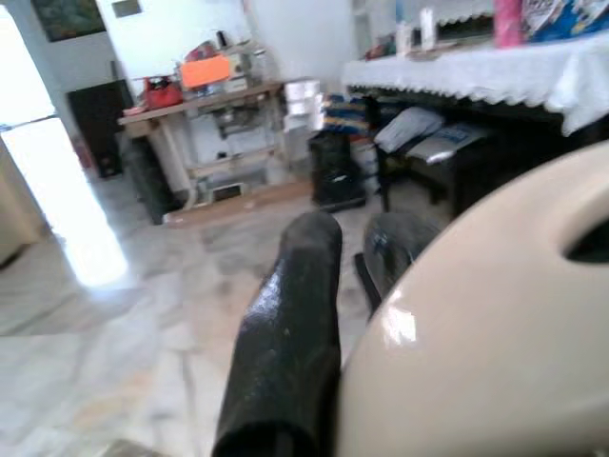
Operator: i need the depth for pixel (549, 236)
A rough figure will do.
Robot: 7 cm
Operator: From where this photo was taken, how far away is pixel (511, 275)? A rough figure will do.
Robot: 7 cm
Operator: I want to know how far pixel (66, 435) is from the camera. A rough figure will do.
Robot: 110 cm
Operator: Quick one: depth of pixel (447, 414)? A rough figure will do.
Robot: 6 cm
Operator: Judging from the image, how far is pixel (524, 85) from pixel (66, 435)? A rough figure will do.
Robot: 151 cm
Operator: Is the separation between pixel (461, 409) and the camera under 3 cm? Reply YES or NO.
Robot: NO
